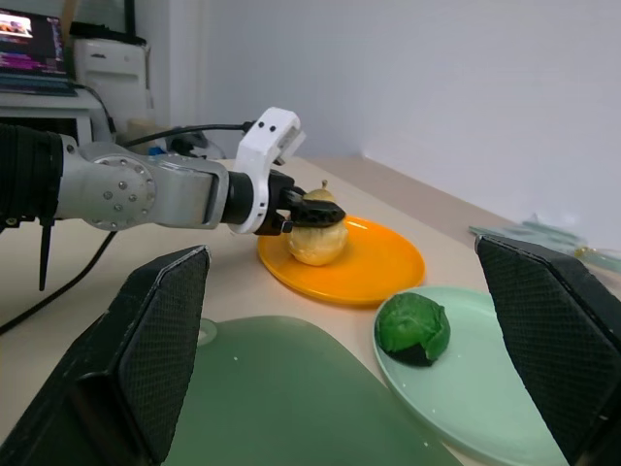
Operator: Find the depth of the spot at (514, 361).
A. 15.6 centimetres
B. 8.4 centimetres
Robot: B
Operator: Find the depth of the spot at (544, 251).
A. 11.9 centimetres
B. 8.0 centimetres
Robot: B
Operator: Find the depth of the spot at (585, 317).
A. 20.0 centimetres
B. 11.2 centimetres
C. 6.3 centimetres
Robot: C
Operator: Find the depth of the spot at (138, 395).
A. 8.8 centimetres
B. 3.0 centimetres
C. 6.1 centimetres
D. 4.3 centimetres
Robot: C
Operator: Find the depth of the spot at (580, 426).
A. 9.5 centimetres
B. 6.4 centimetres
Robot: B
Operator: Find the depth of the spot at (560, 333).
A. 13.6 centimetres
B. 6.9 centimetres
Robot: B
